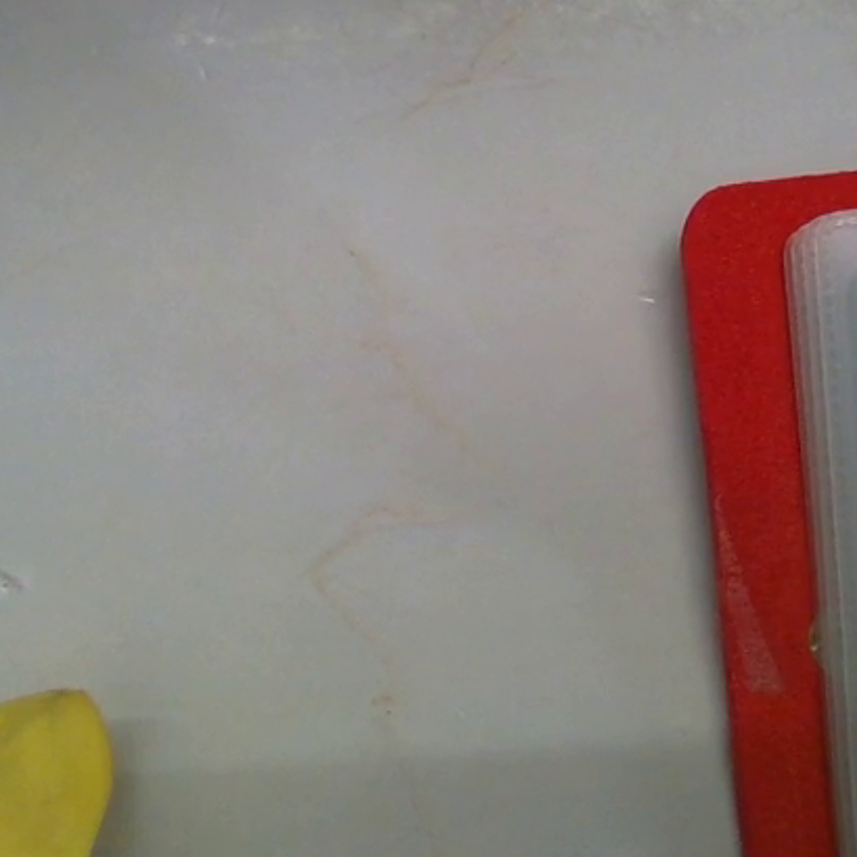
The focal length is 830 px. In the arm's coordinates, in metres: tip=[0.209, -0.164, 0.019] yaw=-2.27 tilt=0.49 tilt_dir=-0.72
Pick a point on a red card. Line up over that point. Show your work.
Red card: pixel (738, 228)
Going straight down, the gripper lands at: (513, 712)
Gap right in the picture ≈ 0.028 m
Gap up in the picture ≈ 0.057 m
Picture right, in the arm's axes = (cos(yaw), sin(yaw)) = (cos(-2.27), sin(-2.27)) = (-0.644, -0.765)
Picture up, in the arm's axes = (-sin(yaw), cos(yaw)) = (0.765, -0.644)
Move = gap right × picture right + gap up × picture up = 0.028 × (-0.644, -0.765) + 0.057 × (0.765, -0.644) = (0.026, -0.058) m
Goal = tip + move = (0.209, -0.164) + (0.026, -0.058) = (0.235, -0.222) m
Length of the move = √(0.026² + (-0.058)²) = 0.064 m
Already lined up (within 0.02 m)? 0.064 ≥ 0.02, so no
